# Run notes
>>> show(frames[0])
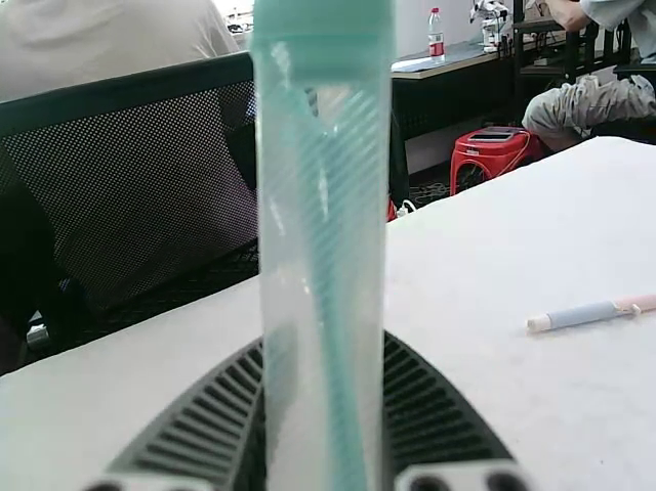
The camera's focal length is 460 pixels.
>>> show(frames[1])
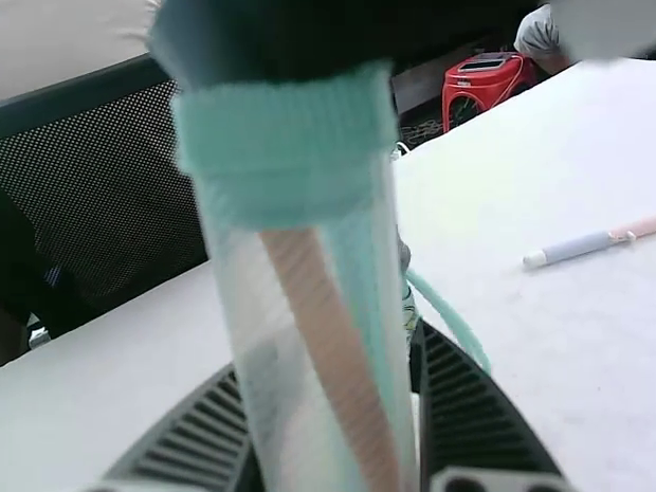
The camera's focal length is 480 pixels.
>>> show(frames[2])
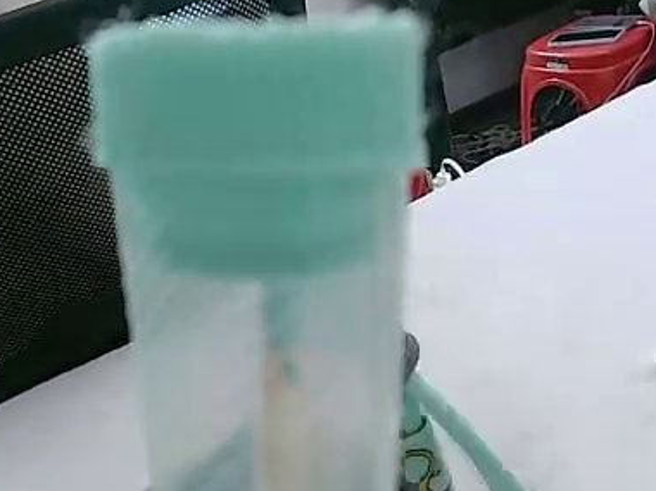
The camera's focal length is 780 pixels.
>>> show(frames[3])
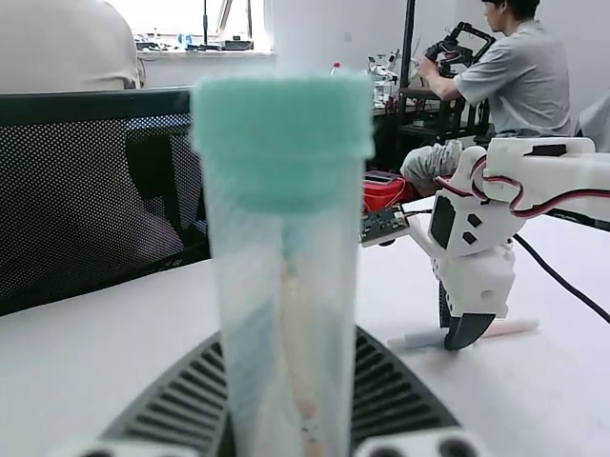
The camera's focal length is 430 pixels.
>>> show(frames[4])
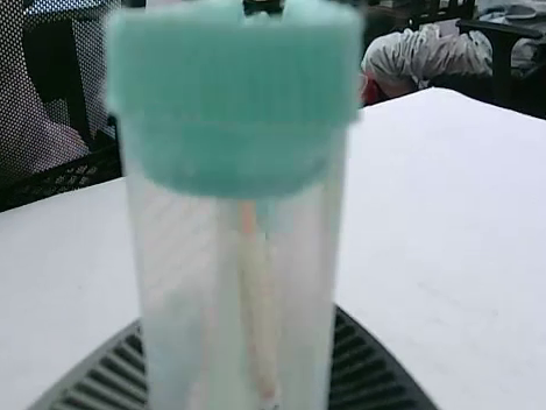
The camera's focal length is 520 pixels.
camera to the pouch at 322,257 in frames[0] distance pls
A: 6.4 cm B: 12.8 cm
B
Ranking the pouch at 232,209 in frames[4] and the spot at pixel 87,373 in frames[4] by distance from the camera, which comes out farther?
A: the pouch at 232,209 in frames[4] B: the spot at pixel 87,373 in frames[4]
B
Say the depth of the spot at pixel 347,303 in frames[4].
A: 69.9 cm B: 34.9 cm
B
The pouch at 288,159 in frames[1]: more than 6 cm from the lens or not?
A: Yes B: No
A
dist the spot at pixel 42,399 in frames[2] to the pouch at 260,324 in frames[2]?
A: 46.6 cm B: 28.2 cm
A
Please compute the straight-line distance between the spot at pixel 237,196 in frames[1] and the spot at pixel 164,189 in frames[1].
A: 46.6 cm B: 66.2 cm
B
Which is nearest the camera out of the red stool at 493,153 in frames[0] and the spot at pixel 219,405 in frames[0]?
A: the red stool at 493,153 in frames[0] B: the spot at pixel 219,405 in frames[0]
B
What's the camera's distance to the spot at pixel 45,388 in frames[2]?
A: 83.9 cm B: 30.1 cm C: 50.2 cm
C
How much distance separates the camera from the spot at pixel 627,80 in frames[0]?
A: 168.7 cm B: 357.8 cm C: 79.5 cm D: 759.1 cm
A
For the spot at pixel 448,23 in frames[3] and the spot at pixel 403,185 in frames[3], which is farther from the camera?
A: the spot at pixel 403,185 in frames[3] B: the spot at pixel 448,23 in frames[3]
B
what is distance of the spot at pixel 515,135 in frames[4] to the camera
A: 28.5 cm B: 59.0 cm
B
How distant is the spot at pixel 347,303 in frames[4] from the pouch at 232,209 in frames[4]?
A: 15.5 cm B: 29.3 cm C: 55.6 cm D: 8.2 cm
B
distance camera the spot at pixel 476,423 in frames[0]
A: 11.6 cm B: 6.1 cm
A
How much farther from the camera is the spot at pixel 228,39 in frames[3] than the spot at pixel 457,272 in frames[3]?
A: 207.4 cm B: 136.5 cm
A
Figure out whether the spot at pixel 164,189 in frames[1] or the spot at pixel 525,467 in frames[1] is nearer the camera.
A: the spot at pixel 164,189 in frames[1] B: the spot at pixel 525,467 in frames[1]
B
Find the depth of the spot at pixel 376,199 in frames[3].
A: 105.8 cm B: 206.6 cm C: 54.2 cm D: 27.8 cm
B
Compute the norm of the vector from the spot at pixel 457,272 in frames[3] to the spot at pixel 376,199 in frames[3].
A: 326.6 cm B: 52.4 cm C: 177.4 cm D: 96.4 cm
C
